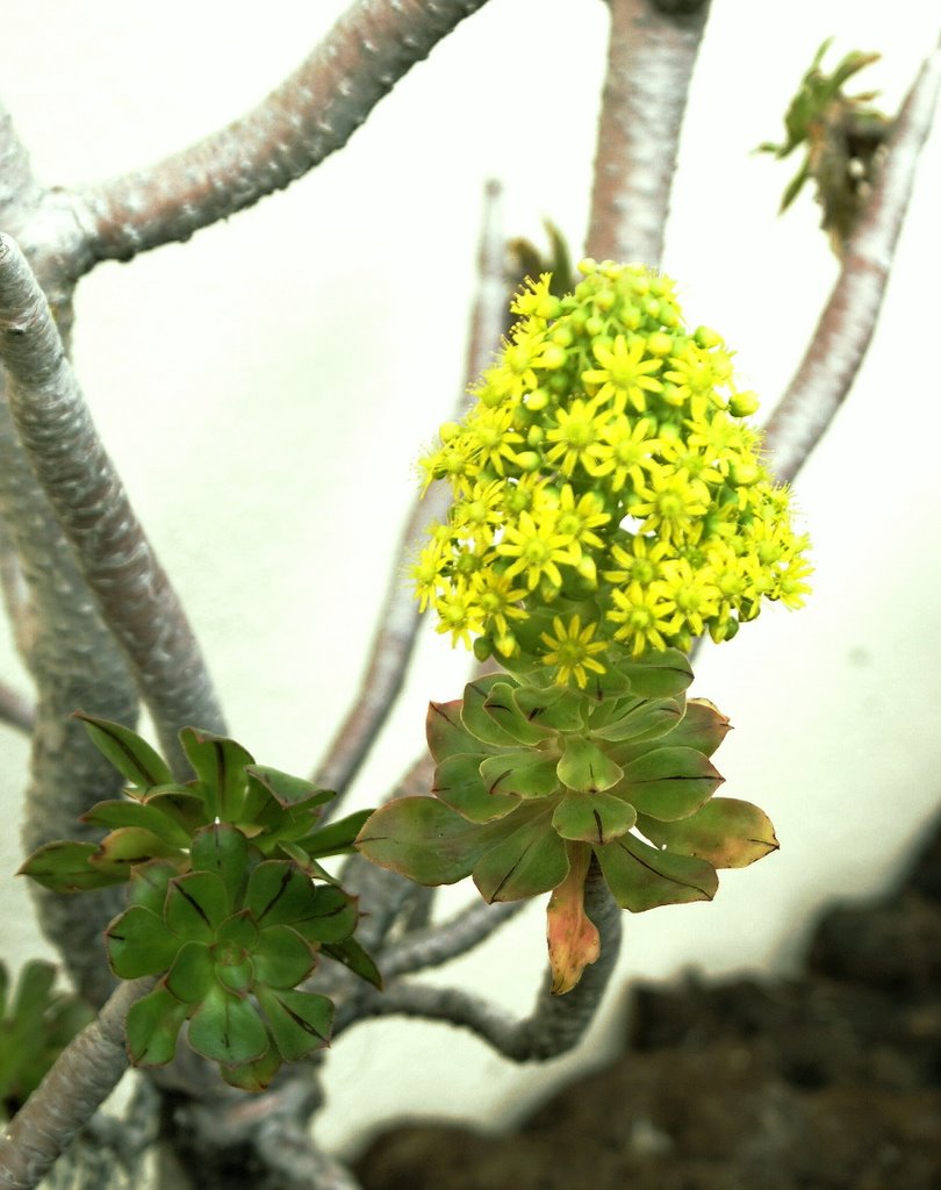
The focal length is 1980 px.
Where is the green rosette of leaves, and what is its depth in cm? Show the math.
Position in the image: (575, 800)
Endpoints: (367, 822), (760, 810)
Span in pixels = sqrt((760 - 367)^2 + (822 - 810)^2) = 393 px
Real span: about 12.2 cm
Distance = focal length * real span / span in pixels = 1980 * 12.2 / 393 = 61.5 cm
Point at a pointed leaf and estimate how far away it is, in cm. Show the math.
Position in the image: (572, 926)
Endpoints: (564, 994), (576, 845)
Span in pixels = sqrt((576 - 564)^2 + (994 - 845)^2) = 149 px
Real span: about 4.6 cm
Distance = focal length * real span / span in pixels = 1980 * 4.6 / 149 = 61.1 cm
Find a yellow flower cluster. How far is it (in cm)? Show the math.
Position in the image: (605, 488)
Endpoints: (570, 681), (645, 270)
Span in pixels = sqrt((645 - 570)^2 + (681 - 270)^2) = 418 px
Real span: about 12.0 cm
Distance = focal length * real span / span in pixels = 1980 * 12.0 / 418 = 56.8 cm
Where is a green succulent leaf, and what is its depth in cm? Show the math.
Position in the image: (716, 833)
Endpoints: (640, 830), (774, 834)
Span in pixels = sqrt((774 - 640)^2 + (834 - 830)^2) = 134 px
Real span: about 4.2 cm
Distance = focal length * real span / span in pixels = 1980 * 4.2 / 134 = 62.1 cm
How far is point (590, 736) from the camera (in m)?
0.613
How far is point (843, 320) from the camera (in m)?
0.896
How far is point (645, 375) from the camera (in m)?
0.569
